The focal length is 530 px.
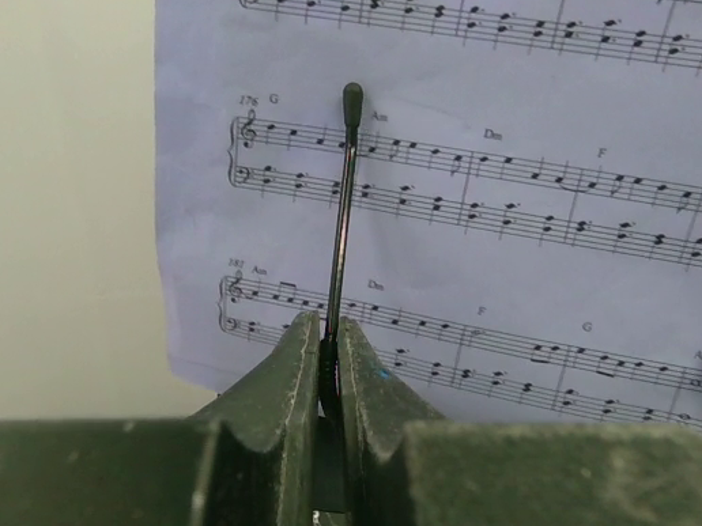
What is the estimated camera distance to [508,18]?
14.6 cm

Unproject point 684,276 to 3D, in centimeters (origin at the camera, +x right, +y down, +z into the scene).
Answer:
(9.8, 0.4, 15.7)

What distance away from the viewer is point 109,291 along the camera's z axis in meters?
0.649

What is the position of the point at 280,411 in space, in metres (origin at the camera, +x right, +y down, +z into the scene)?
(-0.011, 0.023, 0.081)

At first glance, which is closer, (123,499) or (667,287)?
(123,499)

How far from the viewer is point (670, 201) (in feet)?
0.508

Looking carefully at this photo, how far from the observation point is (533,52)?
0.485 ft

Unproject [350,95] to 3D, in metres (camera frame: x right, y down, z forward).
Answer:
(0.000, -0.049, 0.156)

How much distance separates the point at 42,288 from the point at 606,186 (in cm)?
65.3

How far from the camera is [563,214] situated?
0.159 m

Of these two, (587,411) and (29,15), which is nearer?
(587,411)

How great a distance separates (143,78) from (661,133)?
0.521 metres

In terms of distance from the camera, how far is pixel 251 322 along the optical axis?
18.6cm

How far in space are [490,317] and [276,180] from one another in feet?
0.272

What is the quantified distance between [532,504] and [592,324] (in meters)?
0.151

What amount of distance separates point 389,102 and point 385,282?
0.059 meters

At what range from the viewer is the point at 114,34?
0.519 metres

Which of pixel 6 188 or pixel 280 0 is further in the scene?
pixel 6 188

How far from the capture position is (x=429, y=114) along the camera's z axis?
0.158 meters

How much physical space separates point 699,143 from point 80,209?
1.976ft

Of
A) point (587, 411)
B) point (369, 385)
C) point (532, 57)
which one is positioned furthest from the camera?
point (587, 411)

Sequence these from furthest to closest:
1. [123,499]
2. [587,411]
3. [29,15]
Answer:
[29,15]
[587,411]
[123,499]

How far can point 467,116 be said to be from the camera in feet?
0.512
